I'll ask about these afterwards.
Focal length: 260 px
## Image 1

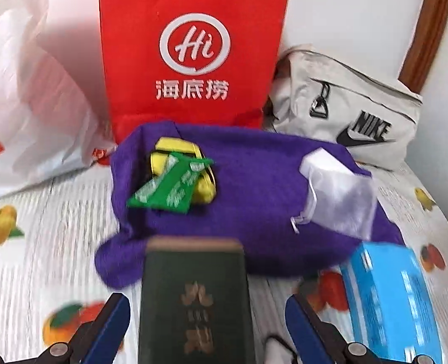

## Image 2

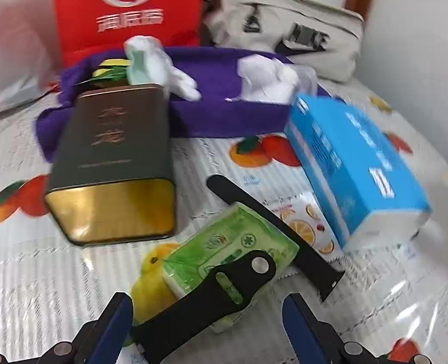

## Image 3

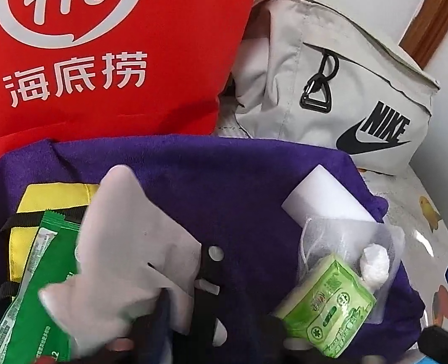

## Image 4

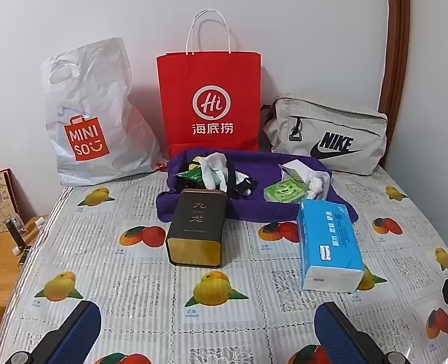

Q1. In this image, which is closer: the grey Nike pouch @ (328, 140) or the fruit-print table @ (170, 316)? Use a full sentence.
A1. Between the grey Nike pouch @ (328, 140) and the fruit-print table @ (170, 316), the one that comes first in depth is the fruit-print table.

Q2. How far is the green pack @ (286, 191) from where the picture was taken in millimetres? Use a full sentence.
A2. The distance from the camera to the green pack @ (286, 191) is 502mm.

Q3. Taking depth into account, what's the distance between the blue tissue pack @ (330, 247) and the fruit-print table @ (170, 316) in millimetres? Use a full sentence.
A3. The segment joining the blue tissue pack @ (330, 247) and the fruit-print table @ (170, 316) has a length of 242mm.

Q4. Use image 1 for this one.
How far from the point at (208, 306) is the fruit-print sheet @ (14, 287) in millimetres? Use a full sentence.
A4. A string stretched from the fruit-print sheet @ (14, 287) to the point at (208, 306) would measure 209mm.

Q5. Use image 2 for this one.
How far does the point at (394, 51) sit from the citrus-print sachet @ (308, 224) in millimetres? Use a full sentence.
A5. A string stretched from the citrus-print sachet @ (308, 224) to the point at (394, 51) would measure 663mm.

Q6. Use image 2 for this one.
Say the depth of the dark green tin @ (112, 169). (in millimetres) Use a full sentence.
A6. The dark green tin @ (112, 169) appears at a camera distance of 132mm.

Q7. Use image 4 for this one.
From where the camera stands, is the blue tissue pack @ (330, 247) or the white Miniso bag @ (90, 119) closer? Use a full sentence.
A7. Of the blue tissue pack @ (330, 247) and the white Miniso bag @ (90, 119), nearest the camera position is the blue tissue pack.

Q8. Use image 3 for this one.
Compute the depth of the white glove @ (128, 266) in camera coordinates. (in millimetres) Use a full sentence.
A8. The distance between the camera and the white glove @ (128, 266) comes out to 110mm.

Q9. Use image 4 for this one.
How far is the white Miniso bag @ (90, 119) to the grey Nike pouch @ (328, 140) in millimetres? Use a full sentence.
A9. A string stretched from the white Miniso bag @ (90, 119) to the grey Nike pouch @ (328, 140) would measure 545mm.

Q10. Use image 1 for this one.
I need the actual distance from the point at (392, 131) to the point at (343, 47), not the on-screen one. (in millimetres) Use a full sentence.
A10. The distance from the point at (392, 131) to the point at (343, 47) is 220mm.

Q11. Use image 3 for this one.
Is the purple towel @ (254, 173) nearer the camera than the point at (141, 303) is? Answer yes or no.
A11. No.

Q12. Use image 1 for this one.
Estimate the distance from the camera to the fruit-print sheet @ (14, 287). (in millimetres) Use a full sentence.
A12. The fruit-print sheet @ (14, 287) sits 183mm from the camera.

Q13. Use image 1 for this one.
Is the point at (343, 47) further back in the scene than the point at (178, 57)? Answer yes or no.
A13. Yes.

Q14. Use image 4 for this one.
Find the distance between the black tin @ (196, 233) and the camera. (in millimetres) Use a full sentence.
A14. Seen from the camera, the black tin @ (196, 233) lies at a depth of 352mm.

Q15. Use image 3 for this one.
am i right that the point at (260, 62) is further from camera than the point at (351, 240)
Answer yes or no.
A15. Yes.

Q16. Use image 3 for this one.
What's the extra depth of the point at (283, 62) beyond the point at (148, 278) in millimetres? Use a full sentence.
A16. The point at (283, 62) is farther from the camera than the point at (148, 278) by 105mm.

